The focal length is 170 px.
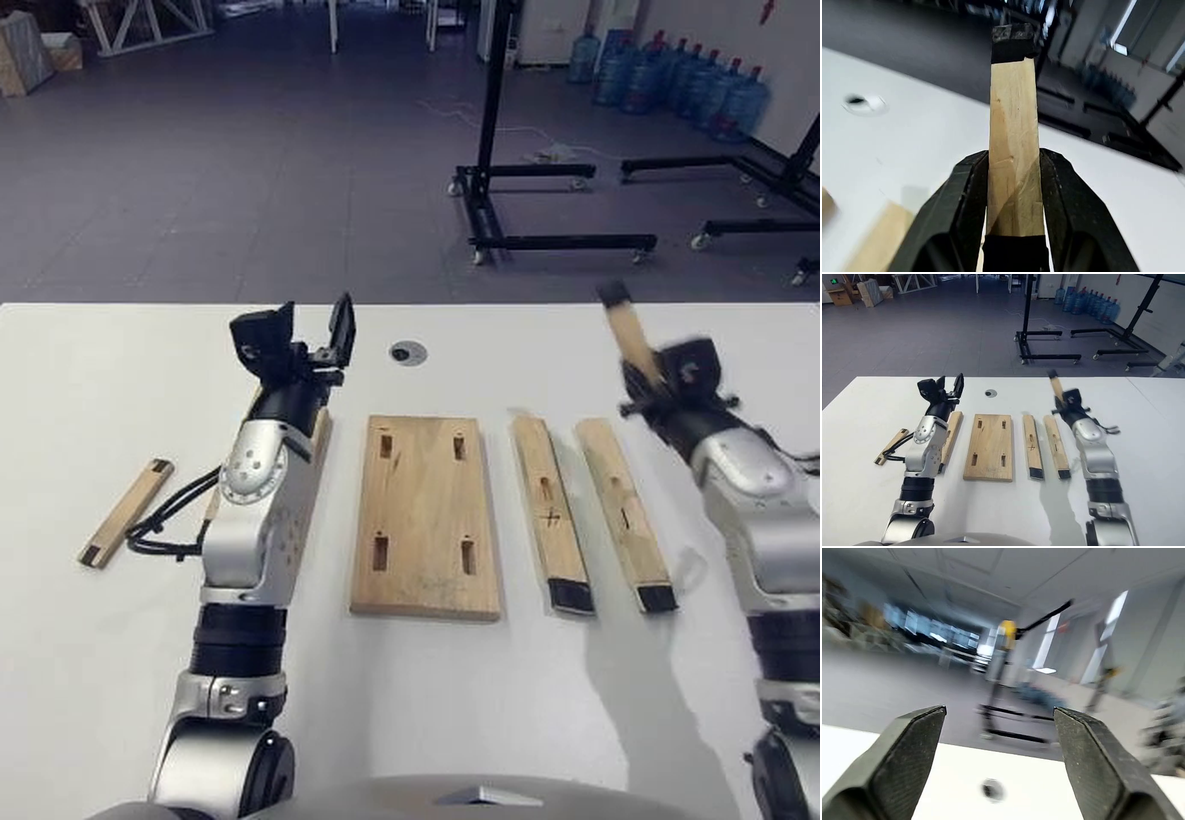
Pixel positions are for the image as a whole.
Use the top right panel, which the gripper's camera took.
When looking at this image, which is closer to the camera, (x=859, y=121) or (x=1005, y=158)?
(x=1005, y=158)

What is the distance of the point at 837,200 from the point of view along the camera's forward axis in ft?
0.574

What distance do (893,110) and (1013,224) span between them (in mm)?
328

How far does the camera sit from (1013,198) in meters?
0.086

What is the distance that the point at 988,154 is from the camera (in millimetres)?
95

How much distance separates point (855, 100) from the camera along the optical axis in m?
0.299

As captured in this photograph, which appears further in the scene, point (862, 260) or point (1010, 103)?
point (862, 260)

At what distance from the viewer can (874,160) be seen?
0.224 meters

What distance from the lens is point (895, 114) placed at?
307 millimetres

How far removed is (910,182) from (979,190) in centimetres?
18.0

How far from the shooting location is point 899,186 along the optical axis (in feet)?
0.681

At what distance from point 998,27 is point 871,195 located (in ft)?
0.700

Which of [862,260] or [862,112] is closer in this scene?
[862,260]

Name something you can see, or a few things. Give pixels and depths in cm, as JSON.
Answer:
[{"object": "wooden bar", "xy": [1013, 119], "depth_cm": 10.1}]

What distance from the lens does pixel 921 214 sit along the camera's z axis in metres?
0.059

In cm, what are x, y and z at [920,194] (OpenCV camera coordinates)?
(-11.0, 6.0, 20.9)

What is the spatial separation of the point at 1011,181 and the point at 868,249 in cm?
14.3

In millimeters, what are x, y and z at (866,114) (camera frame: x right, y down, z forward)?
(-237, -49, 284)
